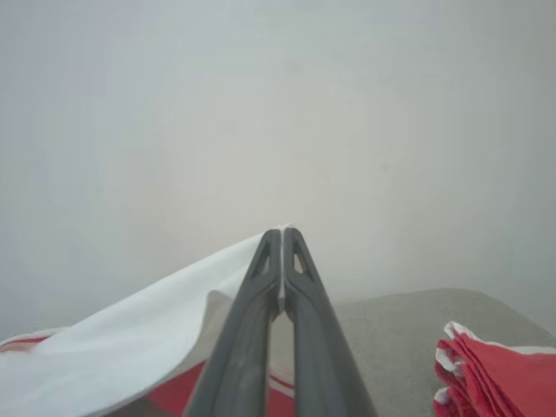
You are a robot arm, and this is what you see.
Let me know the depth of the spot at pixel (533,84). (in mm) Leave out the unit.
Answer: 537
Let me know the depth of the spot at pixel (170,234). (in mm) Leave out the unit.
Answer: 601
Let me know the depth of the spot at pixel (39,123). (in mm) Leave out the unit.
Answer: 576
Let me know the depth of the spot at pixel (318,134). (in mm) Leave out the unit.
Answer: 565
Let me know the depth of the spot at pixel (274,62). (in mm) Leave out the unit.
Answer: 550
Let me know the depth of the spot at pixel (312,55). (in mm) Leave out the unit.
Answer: 546
